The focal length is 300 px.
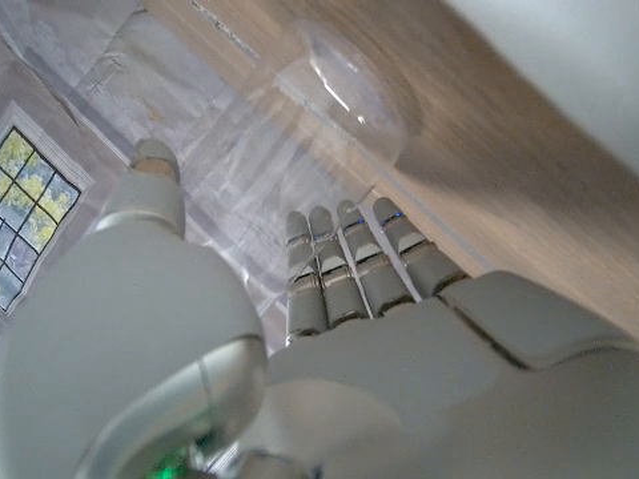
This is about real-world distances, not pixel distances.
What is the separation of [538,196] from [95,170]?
2.020ft

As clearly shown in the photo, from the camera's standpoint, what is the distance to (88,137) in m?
0.498

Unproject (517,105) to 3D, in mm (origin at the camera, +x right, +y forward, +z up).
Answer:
(52, 82, 32)

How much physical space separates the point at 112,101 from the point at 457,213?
0.572 metres

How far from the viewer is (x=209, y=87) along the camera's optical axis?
495 millimetres

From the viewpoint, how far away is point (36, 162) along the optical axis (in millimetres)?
502

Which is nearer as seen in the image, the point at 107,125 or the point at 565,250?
the point at 565,250

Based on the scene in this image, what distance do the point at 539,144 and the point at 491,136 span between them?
0.61 inches

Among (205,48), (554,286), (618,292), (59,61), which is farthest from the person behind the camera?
(59,61)

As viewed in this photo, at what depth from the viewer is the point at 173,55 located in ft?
1.619

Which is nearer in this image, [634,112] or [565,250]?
[634,112]

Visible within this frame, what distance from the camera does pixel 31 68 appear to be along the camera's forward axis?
1.627 ft

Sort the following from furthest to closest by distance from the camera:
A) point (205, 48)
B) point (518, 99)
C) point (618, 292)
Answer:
point (205, 48) → point (618, 292) → point (518, 99)

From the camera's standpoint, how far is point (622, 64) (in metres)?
0.042

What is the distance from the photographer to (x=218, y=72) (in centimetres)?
46.3

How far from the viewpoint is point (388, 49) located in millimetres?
103

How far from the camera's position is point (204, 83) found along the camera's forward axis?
1.624ft

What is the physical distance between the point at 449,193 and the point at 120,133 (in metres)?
0.546

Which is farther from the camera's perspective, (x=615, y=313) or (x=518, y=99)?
(x=615, y=313)

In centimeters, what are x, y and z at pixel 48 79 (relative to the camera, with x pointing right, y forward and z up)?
(-46.6, 49.6, 25.3)

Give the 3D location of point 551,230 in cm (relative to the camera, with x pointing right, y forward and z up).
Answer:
(9.2, 12.2, 0.3)

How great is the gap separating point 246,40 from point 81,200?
46.8cm

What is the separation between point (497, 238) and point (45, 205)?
67.5 cm
